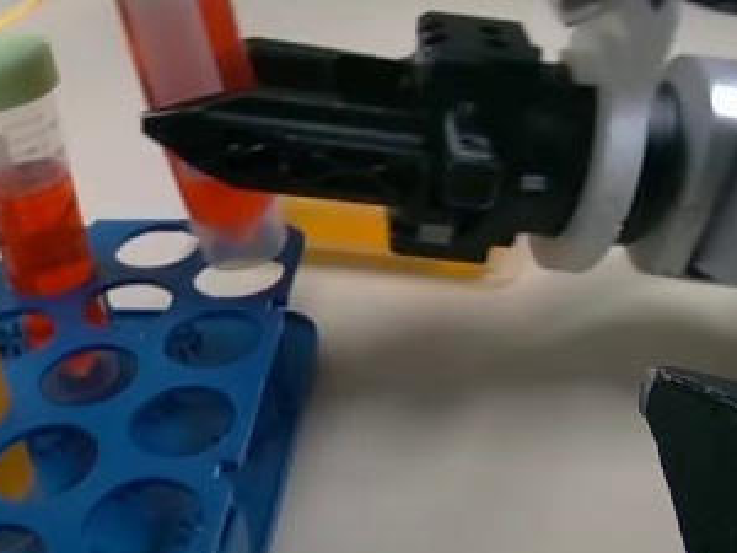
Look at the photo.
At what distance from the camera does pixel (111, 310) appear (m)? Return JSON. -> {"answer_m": 0.304}
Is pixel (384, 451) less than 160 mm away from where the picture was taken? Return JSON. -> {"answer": false}
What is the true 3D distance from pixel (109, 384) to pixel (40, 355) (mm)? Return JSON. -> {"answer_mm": 26}
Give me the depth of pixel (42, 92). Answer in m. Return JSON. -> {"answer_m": 0.272}
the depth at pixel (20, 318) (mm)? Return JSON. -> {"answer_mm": 290}
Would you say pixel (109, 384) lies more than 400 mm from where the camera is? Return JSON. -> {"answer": false}
